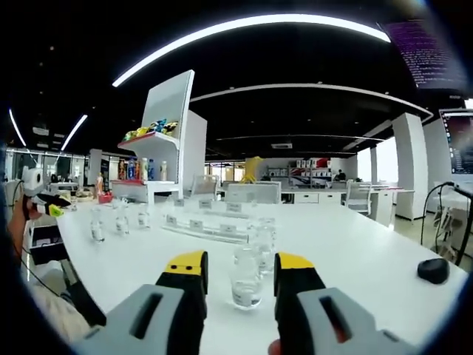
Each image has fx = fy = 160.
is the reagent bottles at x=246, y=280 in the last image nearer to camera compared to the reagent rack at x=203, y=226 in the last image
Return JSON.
{"estimate": true}

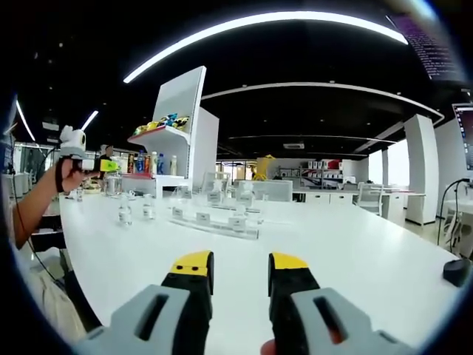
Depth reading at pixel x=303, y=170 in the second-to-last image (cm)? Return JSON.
{"estimate_cm": 571.3}

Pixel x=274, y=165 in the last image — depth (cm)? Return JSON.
{"estimate_cm": 592.8}

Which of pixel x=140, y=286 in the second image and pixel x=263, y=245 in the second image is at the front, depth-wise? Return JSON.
{"estimate": "pixel x=140, y=286 in the second image"}

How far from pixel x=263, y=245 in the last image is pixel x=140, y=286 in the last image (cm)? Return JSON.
{"estimate_cm": 29.4}

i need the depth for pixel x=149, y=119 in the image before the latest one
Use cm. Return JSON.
{"estimate_cm": 147.1}

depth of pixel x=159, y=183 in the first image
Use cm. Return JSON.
{"estimate_cm": 107.2}

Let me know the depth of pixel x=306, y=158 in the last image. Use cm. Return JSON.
{"estimate_cm": 563.6}

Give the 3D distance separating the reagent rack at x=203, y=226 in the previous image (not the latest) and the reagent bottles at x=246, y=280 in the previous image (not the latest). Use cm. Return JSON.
{"estimate_cm": 32.6}

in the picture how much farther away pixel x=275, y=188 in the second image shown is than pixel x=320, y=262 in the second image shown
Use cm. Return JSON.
{"estimate_cm": 103.5}

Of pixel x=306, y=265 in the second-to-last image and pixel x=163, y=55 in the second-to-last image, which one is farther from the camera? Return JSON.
{"estimate": "pixel x=163, y=55 in the second-to-last image"}

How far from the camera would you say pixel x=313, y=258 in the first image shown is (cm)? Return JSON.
{"estimate_cm": 30.8}

